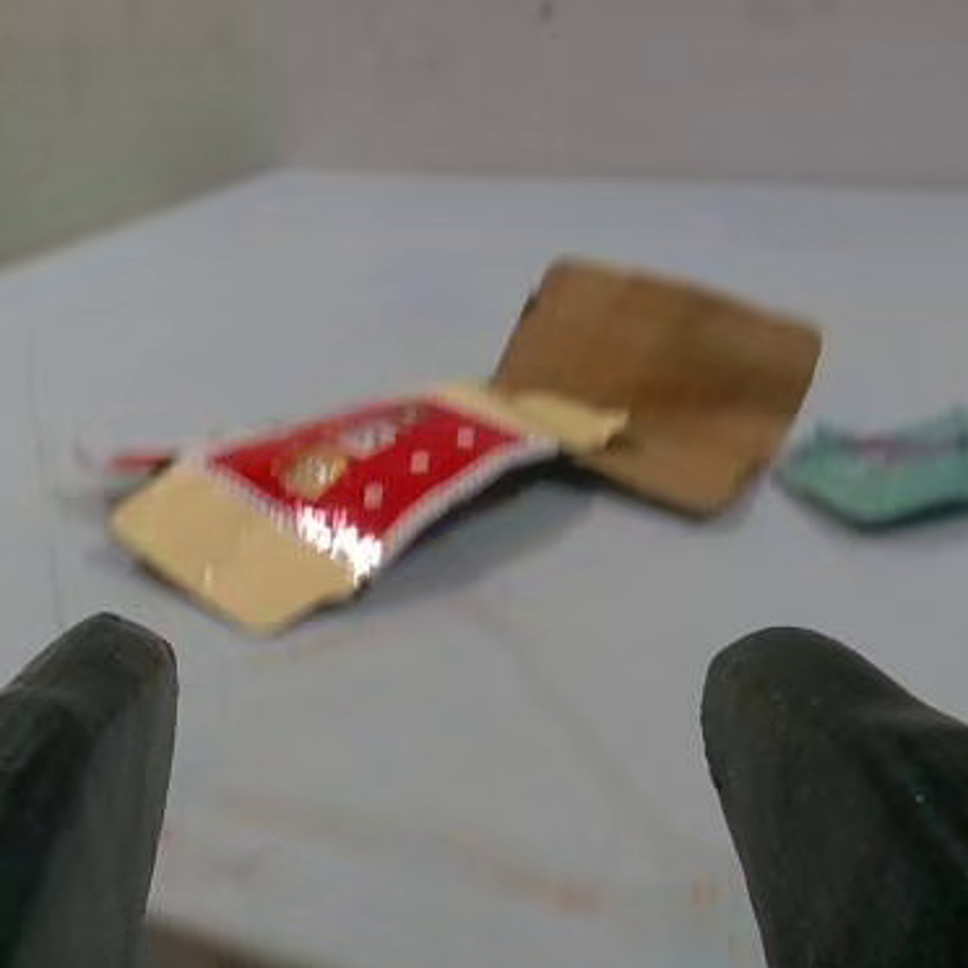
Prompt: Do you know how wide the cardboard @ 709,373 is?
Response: Something like 10.9 cm.

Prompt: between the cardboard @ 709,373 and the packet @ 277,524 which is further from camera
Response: The cardboard is further away.

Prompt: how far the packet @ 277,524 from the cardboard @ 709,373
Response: Roughly 16.9 cm.

